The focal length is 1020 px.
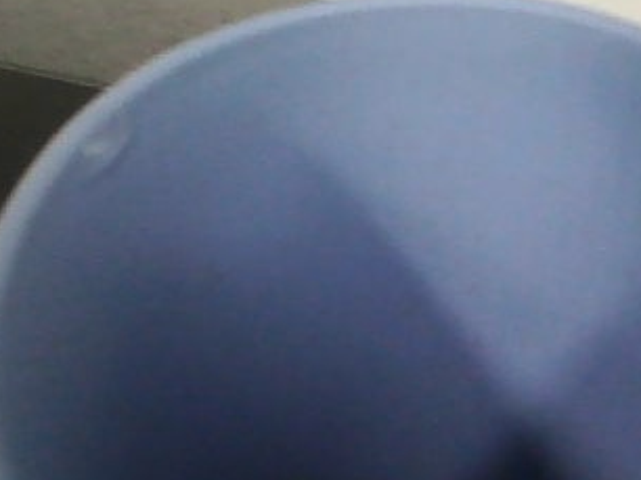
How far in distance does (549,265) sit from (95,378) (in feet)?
0.22

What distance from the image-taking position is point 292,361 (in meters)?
0.15

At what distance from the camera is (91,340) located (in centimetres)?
10.4

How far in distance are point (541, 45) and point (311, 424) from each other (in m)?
0.06

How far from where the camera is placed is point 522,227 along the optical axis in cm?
14.5

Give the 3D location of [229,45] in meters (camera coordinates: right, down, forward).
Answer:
(-0.011, -0.024, 0.128)

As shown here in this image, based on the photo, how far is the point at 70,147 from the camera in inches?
4.17

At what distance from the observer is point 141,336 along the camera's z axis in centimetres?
11.6

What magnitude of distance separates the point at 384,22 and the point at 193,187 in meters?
0.04

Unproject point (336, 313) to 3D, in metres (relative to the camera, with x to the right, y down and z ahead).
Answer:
(0.002, 0.011, 0.150)

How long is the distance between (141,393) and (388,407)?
0.164ft

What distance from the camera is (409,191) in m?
0.15

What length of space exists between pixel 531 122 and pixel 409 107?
0.02 metres

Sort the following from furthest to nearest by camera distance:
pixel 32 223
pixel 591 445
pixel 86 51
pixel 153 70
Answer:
pixel 86 51
pixel 591 445
pixel 153 70
pixel 32 223

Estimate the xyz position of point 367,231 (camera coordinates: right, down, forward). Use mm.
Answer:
(7, -1, 149)

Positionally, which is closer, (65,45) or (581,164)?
(581,164)

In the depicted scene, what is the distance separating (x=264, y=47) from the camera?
13.3cm

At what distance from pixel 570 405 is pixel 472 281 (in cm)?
2.3

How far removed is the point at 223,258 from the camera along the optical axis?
0.440 feet

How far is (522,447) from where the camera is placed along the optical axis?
0.498ft

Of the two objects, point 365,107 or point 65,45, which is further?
point 65,45

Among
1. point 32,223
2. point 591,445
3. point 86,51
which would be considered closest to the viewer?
point 32,223

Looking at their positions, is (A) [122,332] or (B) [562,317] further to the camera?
(B) [562,317]
